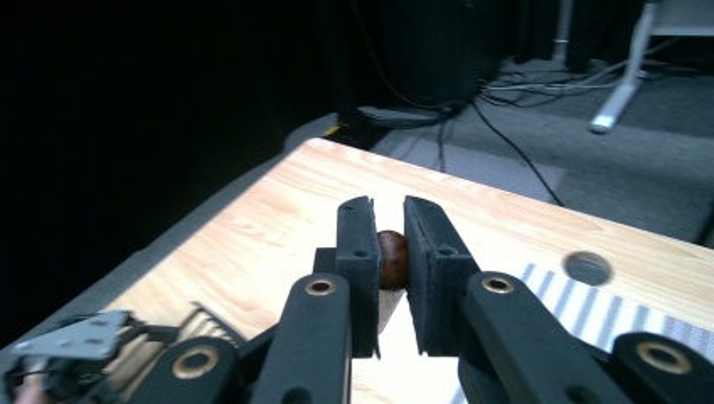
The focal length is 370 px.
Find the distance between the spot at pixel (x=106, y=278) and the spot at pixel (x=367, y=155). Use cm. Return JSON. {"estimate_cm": 131}
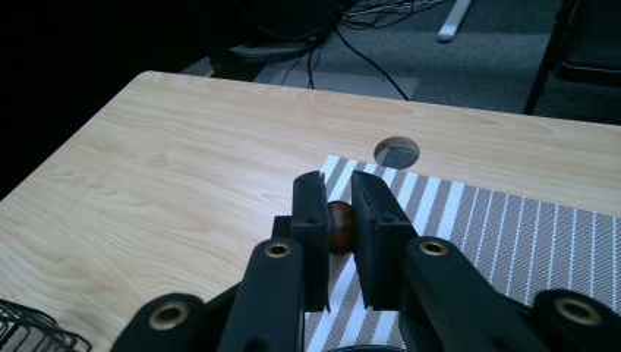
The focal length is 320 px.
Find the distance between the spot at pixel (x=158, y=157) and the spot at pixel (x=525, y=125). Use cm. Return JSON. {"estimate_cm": 46}
